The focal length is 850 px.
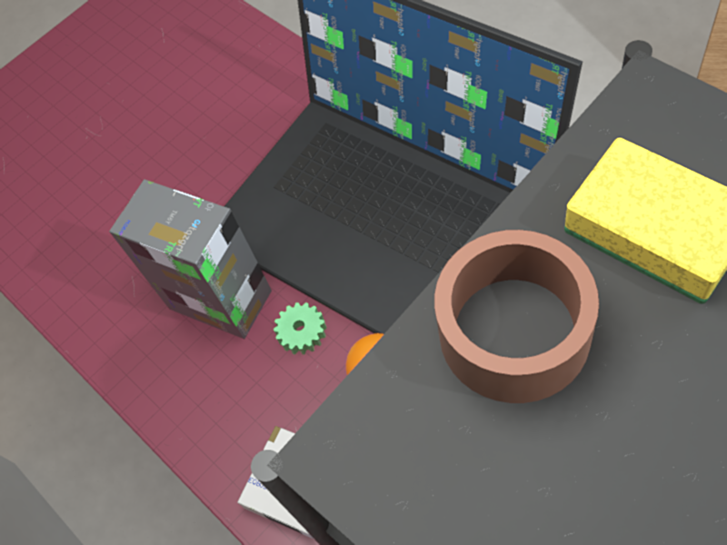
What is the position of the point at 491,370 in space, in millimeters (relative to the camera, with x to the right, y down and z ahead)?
(73, 56, 485)

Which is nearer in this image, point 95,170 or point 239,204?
point 239,204

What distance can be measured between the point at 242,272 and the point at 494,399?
430 mm

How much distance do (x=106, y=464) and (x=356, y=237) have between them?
1039 millimetres

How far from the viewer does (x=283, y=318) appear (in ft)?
3.082

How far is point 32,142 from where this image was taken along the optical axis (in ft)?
3.735

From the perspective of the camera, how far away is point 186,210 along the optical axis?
2.722 ft

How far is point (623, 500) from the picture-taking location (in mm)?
487

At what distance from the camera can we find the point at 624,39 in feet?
6.906

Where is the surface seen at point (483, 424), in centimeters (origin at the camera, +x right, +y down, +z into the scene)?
(7.4, 9.3, 52.0)

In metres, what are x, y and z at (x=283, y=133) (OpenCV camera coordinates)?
(-0.100, -0.175, 1.071)

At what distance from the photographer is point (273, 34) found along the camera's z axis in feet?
3.840

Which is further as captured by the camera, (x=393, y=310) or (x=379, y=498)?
(x=393, y=310)

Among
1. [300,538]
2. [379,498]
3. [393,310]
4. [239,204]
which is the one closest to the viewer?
[379,498]

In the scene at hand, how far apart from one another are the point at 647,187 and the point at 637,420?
0.488 ft

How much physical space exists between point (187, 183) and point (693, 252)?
702 mm

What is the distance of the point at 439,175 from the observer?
3.297ft

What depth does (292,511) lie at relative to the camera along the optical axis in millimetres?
594

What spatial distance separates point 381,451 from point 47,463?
1.460 m

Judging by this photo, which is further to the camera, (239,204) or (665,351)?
(239,204)

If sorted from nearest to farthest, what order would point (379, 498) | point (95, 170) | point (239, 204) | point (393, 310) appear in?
point (379, 498), point (393, 310), point (239, 204), point (95, 170)

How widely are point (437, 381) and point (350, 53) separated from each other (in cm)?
54.7

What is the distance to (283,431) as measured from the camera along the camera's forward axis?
0.867m
